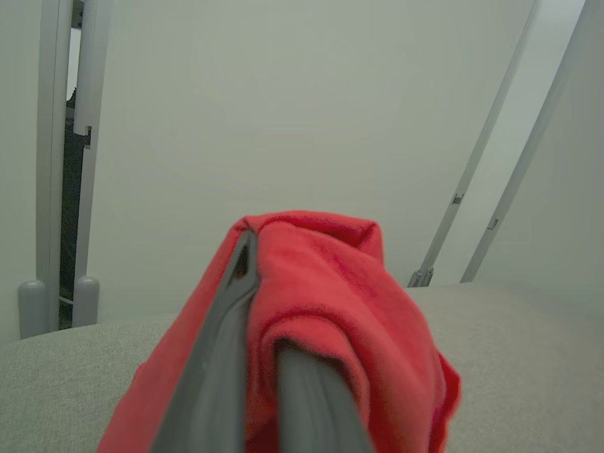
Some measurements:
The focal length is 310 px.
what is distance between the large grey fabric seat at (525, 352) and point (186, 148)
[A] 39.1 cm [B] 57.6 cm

B

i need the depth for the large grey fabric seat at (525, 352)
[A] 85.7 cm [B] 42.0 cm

B

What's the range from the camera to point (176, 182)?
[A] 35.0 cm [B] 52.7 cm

B

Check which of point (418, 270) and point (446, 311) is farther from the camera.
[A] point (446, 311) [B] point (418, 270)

B

